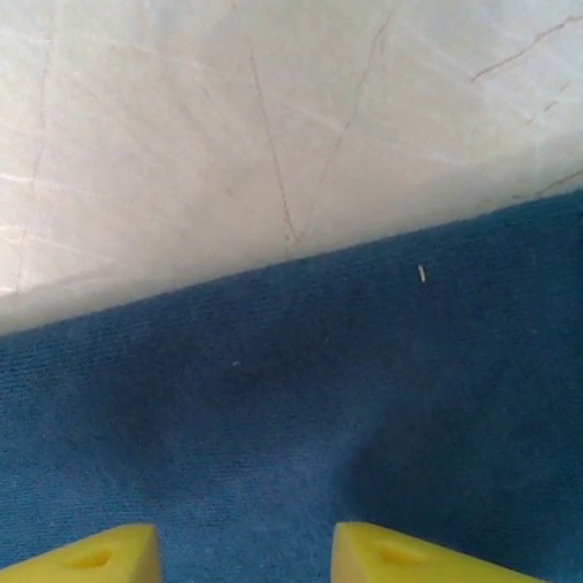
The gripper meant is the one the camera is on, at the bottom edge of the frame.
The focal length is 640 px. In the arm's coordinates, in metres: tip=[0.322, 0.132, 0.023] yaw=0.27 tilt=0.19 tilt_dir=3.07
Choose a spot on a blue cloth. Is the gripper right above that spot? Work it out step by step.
Blue cloth: at (540, 411)
Going straight down, the gripper lands at: (254, 508)
Gap right in the image ~ 0.040 m
Gap up in the image ~ 0.023 m
Image right, in the arm's axes = (cos(yaw), sin(yaw)) = (cos(0.27), sin(0.27)) = (0.964, 0.267)
Image up, in the arm's axes = (-sin(yaw), cos(yaw)) = (-0.267, 0.964)
Move = gap right * image right + gap up * image up = 0.040 * (0.964, 0.267) + 0.023 * (-0.267, 0.964) = (0.032, 0.033) m
Goal = tip + move = (0.322, 0.132) + (0.032, 0.033) = (0.354, 0.165) m
Distance to move = sqrt(0.032**2 + 0.033**2) = 0.046 m
Lined up (within 0.02 m)? 0.046 >= 0.02, so no
